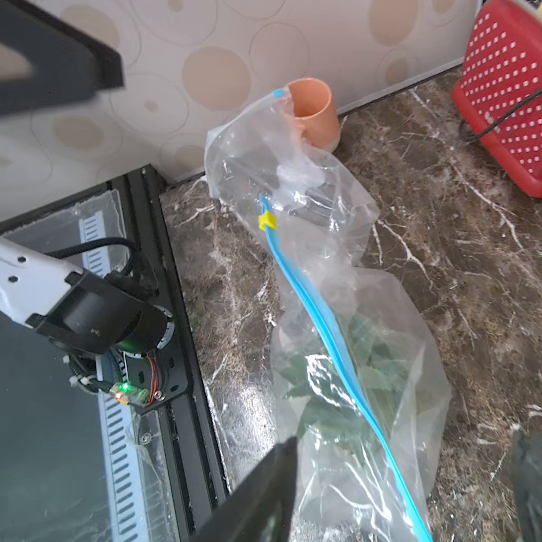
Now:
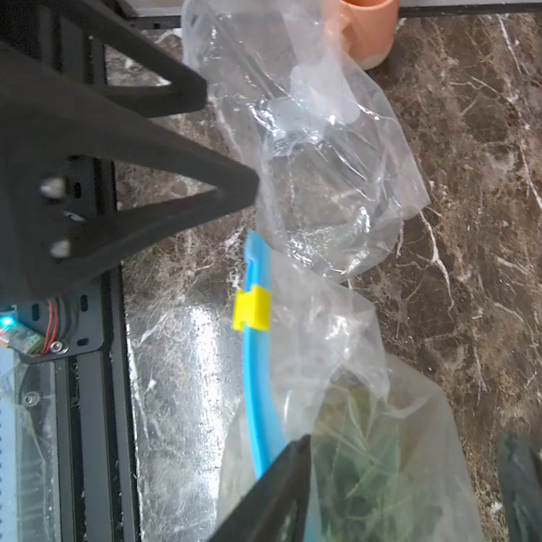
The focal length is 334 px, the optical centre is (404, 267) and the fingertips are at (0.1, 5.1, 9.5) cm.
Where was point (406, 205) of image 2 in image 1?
[356, 206]
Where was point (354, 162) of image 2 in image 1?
[324, 201]
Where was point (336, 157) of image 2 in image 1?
[313, 203]
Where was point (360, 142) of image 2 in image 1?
[324, 186]
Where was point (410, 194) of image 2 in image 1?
[358, 200]
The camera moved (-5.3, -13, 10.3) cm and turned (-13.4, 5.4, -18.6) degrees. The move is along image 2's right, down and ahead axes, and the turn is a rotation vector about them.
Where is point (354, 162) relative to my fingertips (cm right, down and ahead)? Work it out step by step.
Same point in image 1: (324, 201)
Lens distortion: small
Without the rotation = (324, 201) rotated by (13.4, -5.4, 18.6) degrees = (324, 82)
Shift in y = 82 − 162 = -80 px
Pixels from centre = 82 − 267 = -185 px
Depth = (focal length × move down − pixels from centre × move ahead) / shift = (334 × (-13) − (-185) × 10.3) / (-80) = (-4342 − (-1905.5)) / (-80) = -2436.5 / (-80) = 30.5 cm
Right of the camera ≈ -4.5 cm
Down from the camera ≈ -8.9 cm
Offset = (right, down, depth) − fingertips = (-4.5, -8.9, 30.5) − (0.1, 5.1, 9.5) = (-4.6, -14.0, 21.0) cm
Would the fingertips close on that exact spot? no
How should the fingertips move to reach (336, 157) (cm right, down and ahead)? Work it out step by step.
Same point in image 1: (313, 203)
Lens distortion: small
Without the rotation = (313, 203) rotated by (13.4, -5.4, 18.6) degrees = (311, 79)
Shift in y = 79 − 157 = -78 px
Pixels from centre = 79 − 267 = -188 px
Depth = (focal length × move down − pixels from centre × move ahead) / shift = (334 × (-13) − (-188) × 10.3) / (-78) = (-4342 − (-1936.4)) / (-78) = -2405.6 / (-78) = 30.8 cm
Right of the camera ≈ -6.2 cm
Down from the camera ≈ -9.5 cm
Offset = (right, down, depth) − fingertips = (-6.2, -9.5, 30.8) − (0.1, 5.1, 9.5) = (-6.3, -14.6, 21.3) cm
Would the fingertips close on that exact spot? no
